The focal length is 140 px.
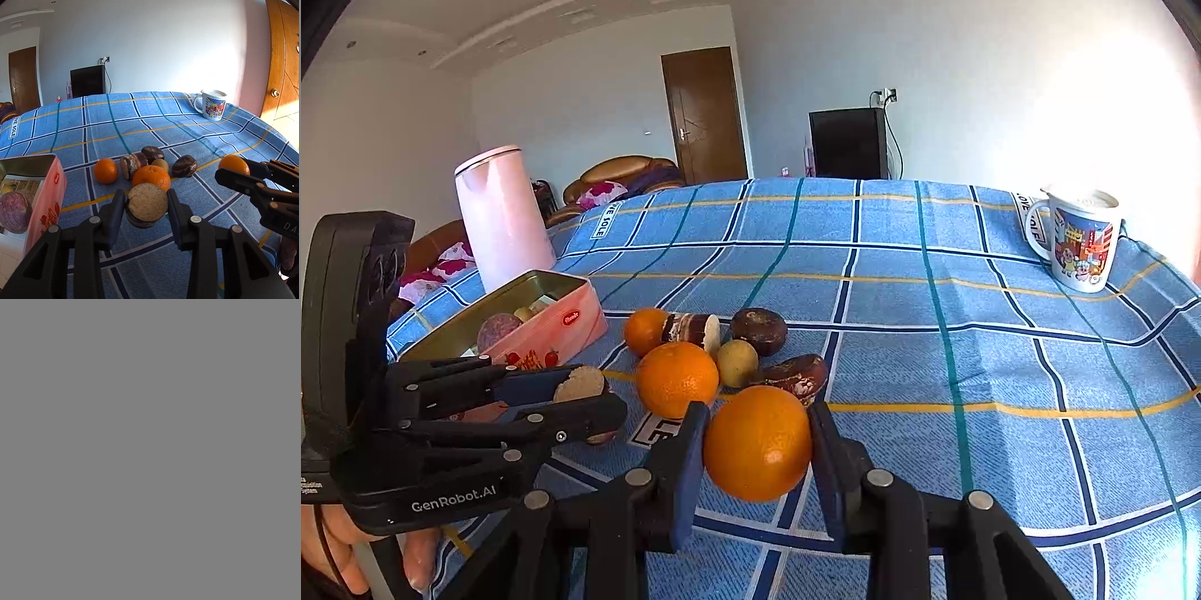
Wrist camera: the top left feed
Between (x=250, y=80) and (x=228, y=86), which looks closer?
(x=250, y=80)

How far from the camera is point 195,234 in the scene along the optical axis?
0.215 ft

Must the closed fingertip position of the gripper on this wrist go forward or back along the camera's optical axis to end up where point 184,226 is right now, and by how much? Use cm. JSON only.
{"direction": "back", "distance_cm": 5.7}

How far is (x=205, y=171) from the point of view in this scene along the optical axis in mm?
218

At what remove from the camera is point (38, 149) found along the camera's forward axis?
0.24 meters

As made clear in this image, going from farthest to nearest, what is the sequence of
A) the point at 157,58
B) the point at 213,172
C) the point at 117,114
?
the point at 157,58, the point at 117,114, the point at 213,172

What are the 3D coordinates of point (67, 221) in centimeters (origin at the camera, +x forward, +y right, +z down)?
(12.7, -9.5, 8.2)

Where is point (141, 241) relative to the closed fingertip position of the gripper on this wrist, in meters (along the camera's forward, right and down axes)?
(-0.009, -0.003, 0.050)

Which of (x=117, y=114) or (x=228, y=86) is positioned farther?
(x=228, y=86)

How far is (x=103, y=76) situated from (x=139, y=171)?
1.54 m

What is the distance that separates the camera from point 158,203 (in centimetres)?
10.4

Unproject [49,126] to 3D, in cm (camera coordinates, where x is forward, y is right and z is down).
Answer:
(30.4, -26.8, -6.7)

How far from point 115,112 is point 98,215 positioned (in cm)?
34.4

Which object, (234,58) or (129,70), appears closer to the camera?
(234,58)

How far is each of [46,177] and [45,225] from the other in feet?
0.17

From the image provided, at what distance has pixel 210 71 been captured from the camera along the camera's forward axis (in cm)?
96.0

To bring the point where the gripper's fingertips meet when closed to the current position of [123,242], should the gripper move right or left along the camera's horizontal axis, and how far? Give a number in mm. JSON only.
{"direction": "left", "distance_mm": 22}

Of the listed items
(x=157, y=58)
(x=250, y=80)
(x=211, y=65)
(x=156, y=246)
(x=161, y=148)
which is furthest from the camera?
(x=157, y=58)

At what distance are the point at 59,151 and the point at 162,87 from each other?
123.4 centimetres

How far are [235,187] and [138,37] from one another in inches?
61.66

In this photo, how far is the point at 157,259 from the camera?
103 millimetres

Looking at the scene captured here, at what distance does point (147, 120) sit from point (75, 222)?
0.32m

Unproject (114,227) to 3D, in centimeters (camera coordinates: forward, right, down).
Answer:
(7.3, -2.1, 4.6)

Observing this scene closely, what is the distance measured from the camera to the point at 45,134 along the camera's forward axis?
0.29 meters

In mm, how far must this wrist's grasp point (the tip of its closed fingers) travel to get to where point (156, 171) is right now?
42

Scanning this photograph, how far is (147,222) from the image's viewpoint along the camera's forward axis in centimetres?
9.6

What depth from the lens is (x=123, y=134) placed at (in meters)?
0.31
